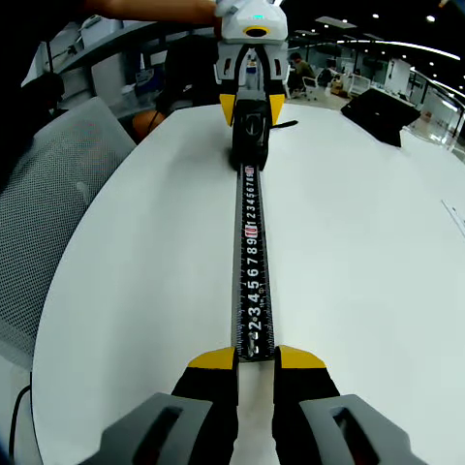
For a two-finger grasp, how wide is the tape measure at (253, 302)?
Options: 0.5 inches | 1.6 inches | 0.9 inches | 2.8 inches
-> 0.9 inches
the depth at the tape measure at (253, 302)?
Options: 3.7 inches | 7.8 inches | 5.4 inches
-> 5.4 inches
